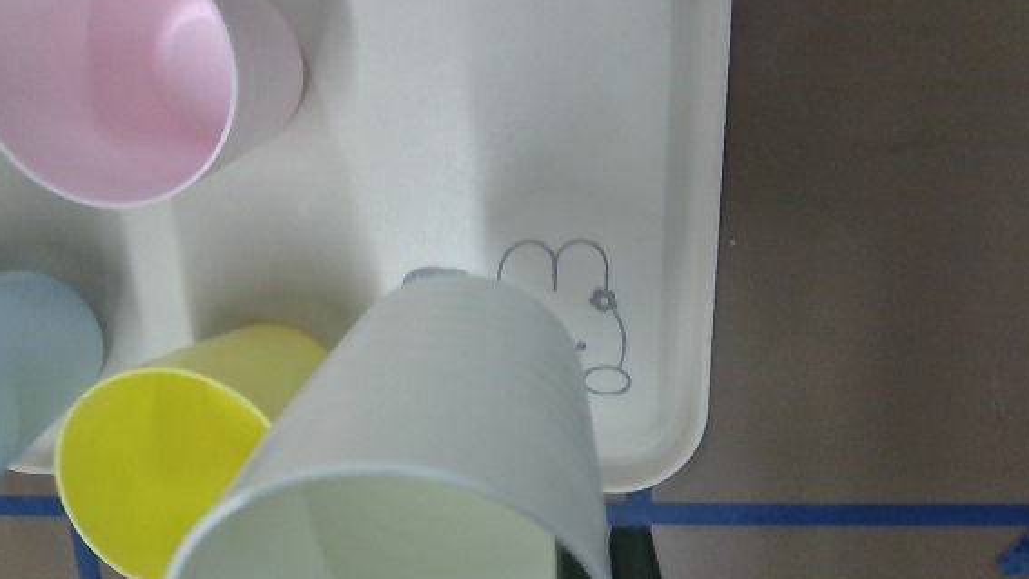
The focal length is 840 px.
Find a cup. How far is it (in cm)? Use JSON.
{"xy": [155, 441], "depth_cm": 29.3}
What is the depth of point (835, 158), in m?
0.30
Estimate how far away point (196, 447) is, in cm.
30.5
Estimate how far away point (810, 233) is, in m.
0.31
